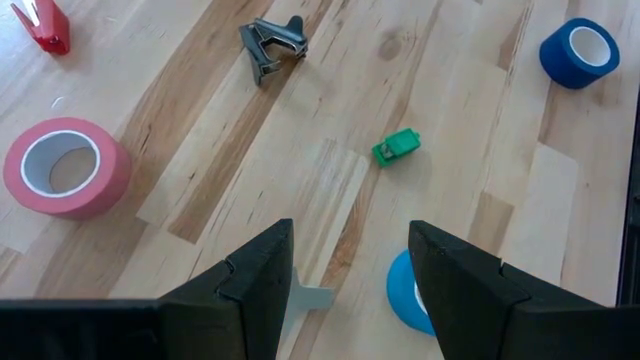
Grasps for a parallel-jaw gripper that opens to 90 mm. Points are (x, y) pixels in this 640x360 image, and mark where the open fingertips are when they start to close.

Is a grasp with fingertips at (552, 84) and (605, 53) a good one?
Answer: Yes

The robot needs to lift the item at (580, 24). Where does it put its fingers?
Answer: [[544, 26], [599, 91]]

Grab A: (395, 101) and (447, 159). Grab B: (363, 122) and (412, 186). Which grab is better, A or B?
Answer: B

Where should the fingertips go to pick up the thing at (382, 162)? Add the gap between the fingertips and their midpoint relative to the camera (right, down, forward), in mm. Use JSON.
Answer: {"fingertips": [[382, 129], [408, 170]], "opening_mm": 40, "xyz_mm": [58, -27, 259]}

